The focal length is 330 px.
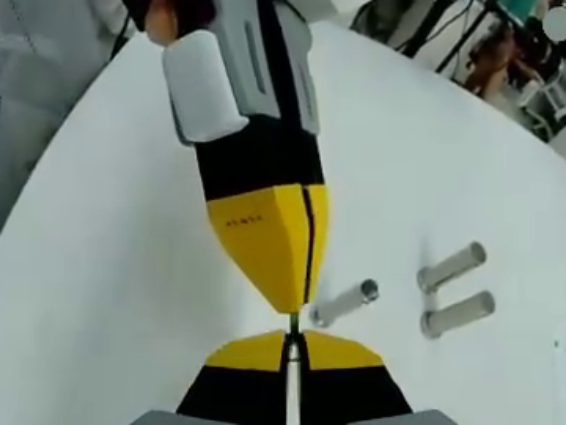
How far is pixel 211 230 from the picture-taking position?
0.768 ft

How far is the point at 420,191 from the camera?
0.339 m

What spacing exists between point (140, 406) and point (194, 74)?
0.592 feet

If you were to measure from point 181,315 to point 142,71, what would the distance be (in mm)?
235

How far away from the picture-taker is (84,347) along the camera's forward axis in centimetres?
16.3

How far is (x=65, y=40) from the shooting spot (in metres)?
0.232

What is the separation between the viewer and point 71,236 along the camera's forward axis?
192mm

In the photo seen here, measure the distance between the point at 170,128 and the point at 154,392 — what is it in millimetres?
206

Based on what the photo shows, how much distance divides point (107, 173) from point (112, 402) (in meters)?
0.161

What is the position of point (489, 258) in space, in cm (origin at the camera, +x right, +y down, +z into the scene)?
(23.8, 5.8, 33.0)

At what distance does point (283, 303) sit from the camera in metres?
0.110

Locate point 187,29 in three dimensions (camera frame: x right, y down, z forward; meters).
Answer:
(-0.030, -0.056, 0.089)

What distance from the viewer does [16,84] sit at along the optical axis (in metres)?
0.195

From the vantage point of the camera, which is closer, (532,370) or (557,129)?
(532,370)

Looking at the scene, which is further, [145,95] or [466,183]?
[466,183]

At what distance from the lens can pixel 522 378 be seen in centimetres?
26.0

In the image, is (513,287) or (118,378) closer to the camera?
(118,378)

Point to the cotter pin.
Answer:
[293, 325]
